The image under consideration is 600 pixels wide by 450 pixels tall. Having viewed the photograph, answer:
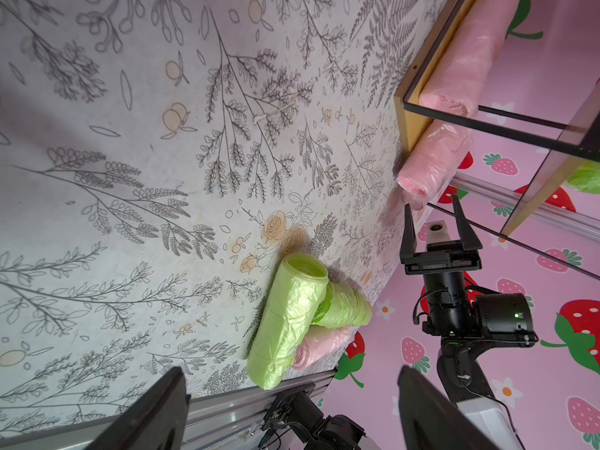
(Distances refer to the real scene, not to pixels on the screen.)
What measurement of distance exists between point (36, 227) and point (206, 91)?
0.095 meters

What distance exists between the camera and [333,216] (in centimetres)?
29.9

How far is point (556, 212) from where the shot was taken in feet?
2.293

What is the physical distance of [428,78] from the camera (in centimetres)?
29.9

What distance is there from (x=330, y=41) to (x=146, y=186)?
0.153 metres

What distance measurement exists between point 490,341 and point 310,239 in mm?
292

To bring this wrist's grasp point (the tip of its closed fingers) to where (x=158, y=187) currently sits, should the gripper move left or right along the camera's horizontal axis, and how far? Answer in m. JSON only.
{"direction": "left", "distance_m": 0.075}

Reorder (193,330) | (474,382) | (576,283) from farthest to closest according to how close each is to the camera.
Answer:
(576,283)
(474,382)
(193,330)

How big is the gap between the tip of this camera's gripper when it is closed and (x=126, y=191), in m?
0.113

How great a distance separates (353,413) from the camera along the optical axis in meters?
0.701

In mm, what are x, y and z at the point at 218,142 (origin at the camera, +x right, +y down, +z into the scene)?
(-48, -45, 149)

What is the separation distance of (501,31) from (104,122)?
39.7cm

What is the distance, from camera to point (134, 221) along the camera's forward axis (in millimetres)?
132

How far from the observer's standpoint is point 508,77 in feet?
1.749

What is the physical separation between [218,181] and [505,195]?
88.8 cm

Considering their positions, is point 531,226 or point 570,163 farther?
point 531,226

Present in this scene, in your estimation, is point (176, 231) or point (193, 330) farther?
point (193, 330)

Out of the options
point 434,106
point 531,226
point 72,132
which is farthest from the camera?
point 531,226

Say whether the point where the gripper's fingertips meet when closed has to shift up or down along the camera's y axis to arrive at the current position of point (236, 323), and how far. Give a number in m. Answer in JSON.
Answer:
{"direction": "down", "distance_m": 0.037}

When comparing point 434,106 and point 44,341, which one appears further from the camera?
point 434,106

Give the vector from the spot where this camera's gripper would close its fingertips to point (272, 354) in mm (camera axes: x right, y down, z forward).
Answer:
(-28, 72, 162)

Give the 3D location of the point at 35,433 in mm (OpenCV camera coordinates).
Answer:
(-153, 113, 138)

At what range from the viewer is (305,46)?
16.7 centimetres

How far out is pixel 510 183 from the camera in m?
0.738

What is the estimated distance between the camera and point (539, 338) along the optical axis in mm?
627

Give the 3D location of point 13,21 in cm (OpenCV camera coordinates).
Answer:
(-9.0, -6.0, 8.0)

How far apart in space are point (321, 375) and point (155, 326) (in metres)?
0.569
